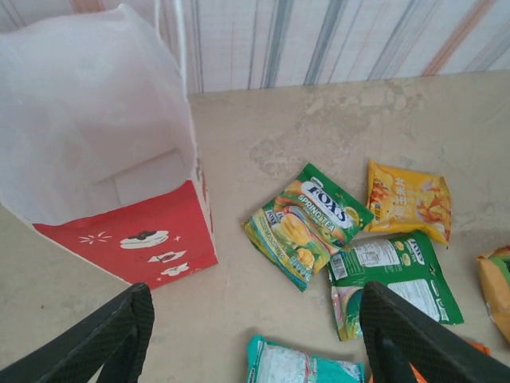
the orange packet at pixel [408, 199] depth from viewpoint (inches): 19.9
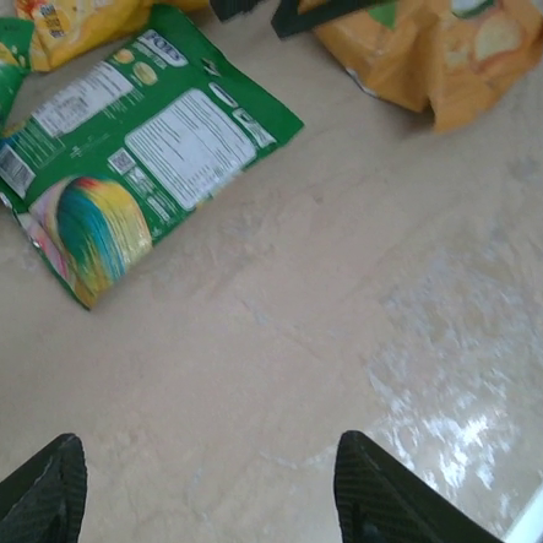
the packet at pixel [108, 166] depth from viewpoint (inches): 11.0
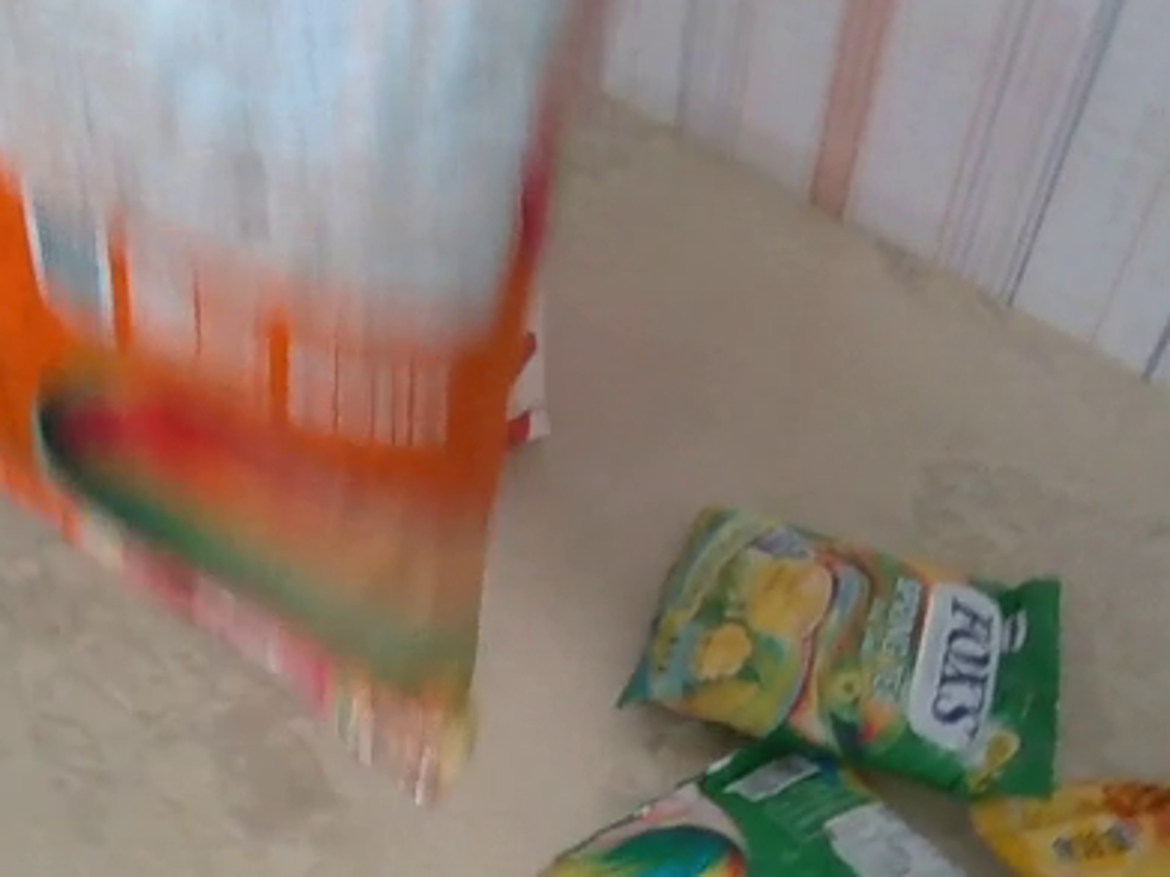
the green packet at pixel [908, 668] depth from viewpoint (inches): 18.5
